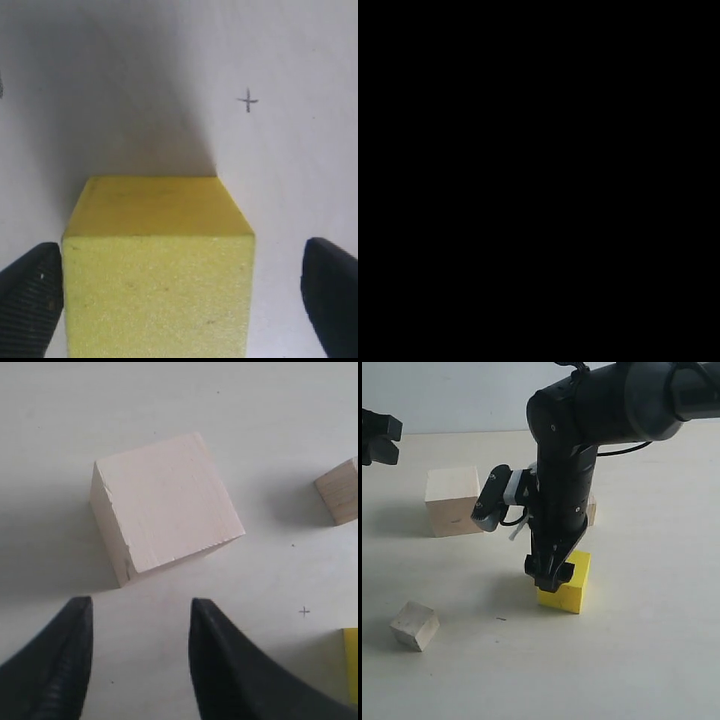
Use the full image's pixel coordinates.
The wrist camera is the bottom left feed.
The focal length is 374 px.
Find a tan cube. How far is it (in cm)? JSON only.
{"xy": [356, 487], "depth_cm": 32.1}
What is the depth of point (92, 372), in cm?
35.4
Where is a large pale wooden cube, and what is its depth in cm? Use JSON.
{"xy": [164, 508], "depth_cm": 24.3}
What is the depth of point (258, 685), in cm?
7.2
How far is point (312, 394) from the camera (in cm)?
39.6
